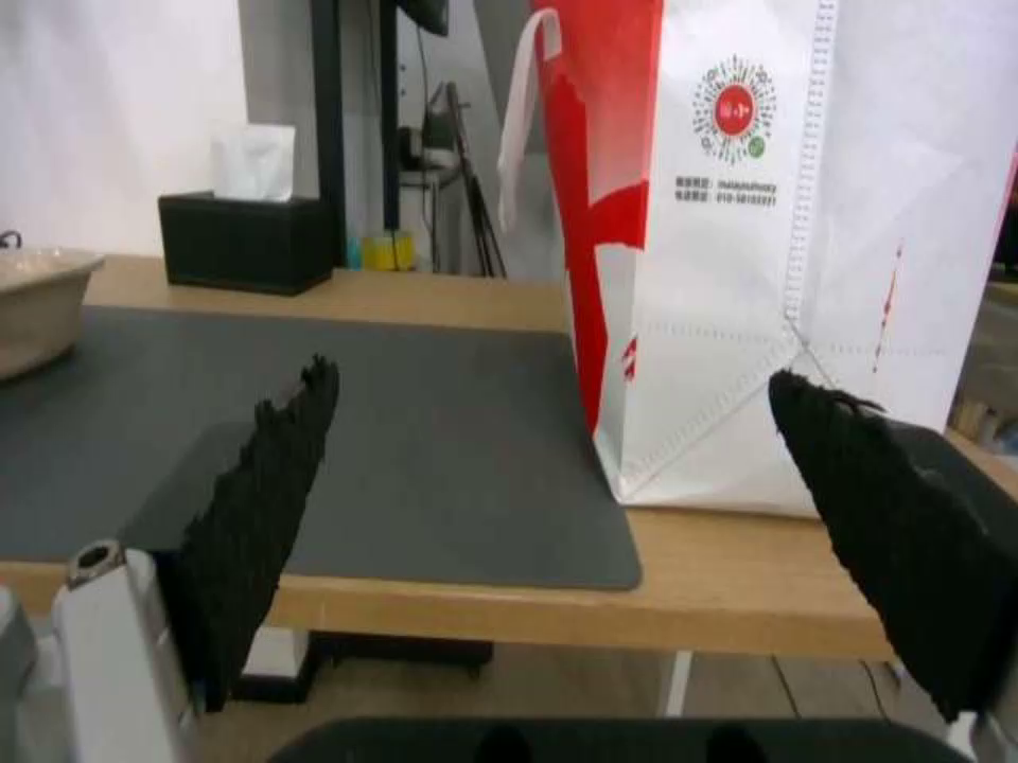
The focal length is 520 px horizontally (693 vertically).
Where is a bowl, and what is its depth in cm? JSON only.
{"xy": [27, 302], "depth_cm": 45.1}
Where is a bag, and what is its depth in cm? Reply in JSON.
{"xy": [700, 318], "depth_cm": 32.4}
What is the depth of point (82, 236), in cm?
90.9
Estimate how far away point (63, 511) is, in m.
0.330
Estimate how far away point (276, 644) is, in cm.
117.0
